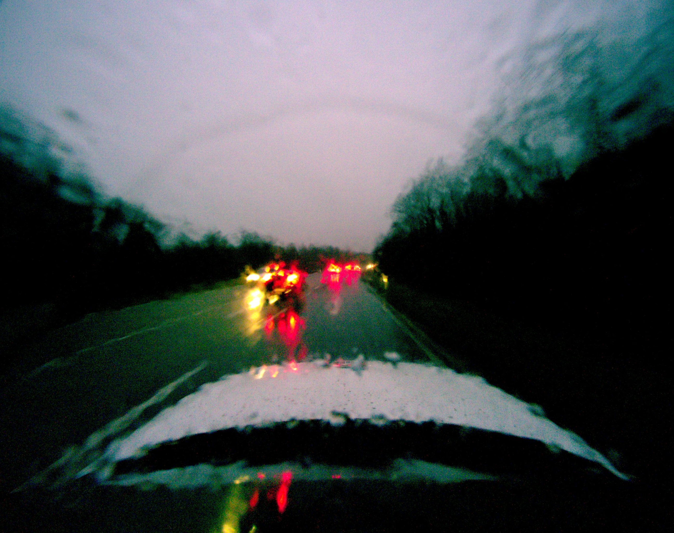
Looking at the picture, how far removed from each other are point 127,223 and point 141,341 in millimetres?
35325

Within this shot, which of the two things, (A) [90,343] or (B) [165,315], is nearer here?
(A) [90,343]

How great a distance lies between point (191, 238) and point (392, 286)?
84.8ft

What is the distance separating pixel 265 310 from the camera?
9167 millimetres

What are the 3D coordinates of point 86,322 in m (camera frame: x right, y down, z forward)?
(-7.56, 1.68, 7.46)

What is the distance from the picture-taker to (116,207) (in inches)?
1200

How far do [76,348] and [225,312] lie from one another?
4162 millimetres

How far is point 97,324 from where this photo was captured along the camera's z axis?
736 cm

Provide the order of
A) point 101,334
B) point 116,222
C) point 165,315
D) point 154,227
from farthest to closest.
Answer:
1. point 154,227
2. point 116,222
3. point 165,315
4. point 101,334

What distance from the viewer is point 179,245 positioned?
97.3 ft

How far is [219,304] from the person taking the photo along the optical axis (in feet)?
34.8

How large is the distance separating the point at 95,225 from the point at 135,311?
80.6 feet

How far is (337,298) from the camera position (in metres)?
12.2

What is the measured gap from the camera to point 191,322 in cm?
701

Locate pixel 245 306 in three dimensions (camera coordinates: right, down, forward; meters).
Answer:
(-3.82, 1.62, 9.99)

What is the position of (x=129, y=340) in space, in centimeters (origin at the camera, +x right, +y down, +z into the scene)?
(-461, 161, 548)

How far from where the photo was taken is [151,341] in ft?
17.8

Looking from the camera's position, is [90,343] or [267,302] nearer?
[90,343]

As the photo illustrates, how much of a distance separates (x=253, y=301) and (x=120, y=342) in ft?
18.8

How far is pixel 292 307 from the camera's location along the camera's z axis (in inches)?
449

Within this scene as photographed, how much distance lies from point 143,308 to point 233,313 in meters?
4.50

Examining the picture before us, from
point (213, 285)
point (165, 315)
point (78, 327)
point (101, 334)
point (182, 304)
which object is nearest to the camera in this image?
point (101, 334)

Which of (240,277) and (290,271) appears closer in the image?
(290,271)
